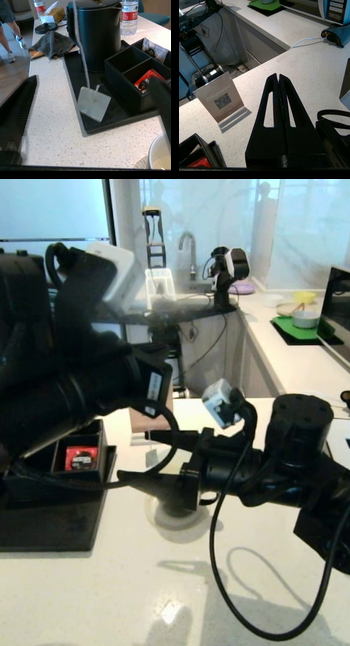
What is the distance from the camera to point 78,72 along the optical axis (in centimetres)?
50.1

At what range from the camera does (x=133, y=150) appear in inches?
11.00

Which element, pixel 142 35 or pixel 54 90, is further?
pixel 142 35

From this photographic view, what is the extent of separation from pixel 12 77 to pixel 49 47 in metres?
1.865

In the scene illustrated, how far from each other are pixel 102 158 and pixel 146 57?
0.248 metres

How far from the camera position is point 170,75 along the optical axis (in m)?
0.315

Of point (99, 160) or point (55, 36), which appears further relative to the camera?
point (55, 36)

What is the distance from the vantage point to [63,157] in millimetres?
288

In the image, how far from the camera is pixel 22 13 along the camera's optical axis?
3811 mm

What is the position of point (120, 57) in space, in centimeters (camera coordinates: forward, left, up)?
(42.5, -9.6, 7.8)

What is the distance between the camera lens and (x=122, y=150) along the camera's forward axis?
11.13 inches

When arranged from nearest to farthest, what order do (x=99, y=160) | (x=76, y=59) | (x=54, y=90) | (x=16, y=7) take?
(x=99, y=160)
(x=54, y=90)
(x=76, y=59)
(x=16, y=7)

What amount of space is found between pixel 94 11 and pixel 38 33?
1.892 feet

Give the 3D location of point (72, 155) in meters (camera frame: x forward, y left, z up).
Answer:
(0.289, 0.025, -0.131)

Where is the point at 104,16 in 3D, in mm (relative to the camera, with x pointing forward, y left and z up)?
(388, -48, 174)

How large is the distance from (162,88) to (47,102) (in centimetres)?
35.8

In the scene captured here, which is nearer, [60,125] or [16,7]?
[60,125]

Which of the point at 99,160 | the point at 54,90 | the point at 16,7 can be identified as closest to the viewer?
the point at 99,160

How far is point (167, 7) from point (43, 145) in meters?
2.903

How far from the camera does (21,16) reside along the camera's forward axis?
3.741 m

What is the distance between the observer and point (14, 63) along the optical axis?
2.633 metres

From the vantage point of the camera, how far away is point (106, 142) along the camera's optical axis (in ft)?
0.979

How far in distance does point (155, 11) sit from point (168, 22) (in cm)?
119.1
